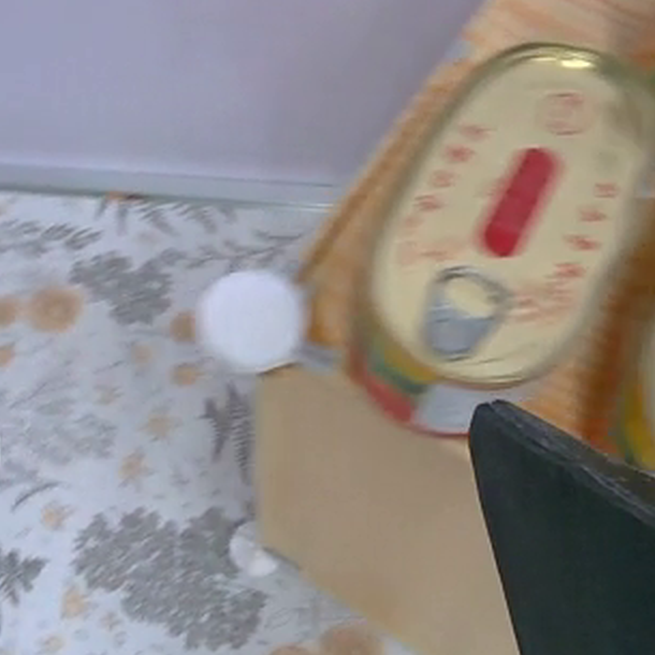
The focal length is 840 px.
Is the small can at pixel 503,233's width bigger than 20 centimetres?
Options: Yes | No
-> No
